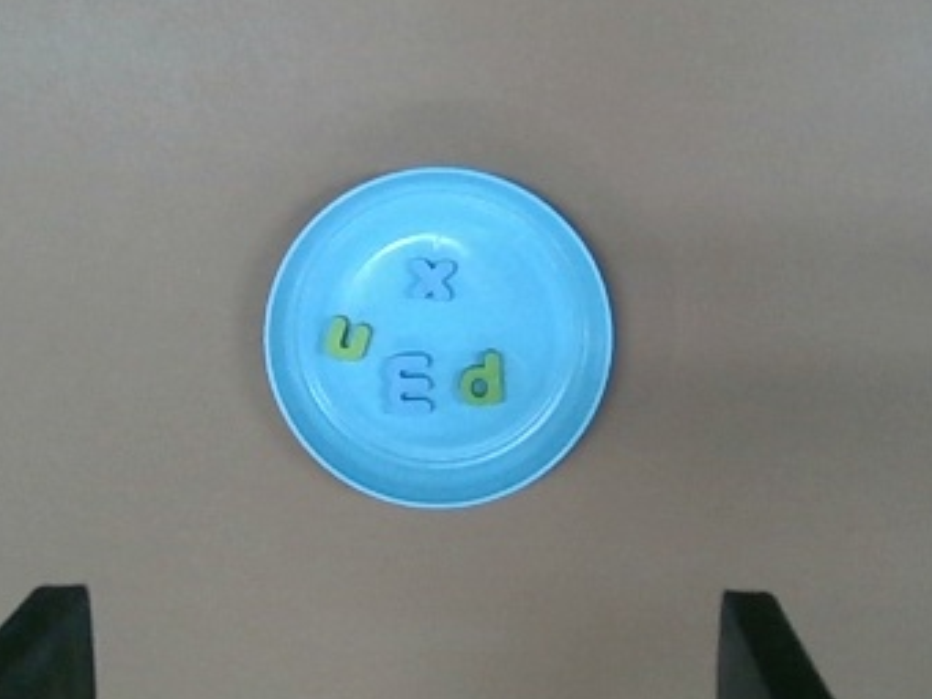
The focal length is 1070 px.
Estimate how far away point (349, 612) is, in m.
0.655
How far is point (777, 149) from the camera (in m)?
0.626
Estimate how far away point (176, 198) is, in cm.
62.2
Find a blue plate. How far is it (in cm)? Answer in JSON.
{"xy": [544, 297], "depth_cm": 62.9}
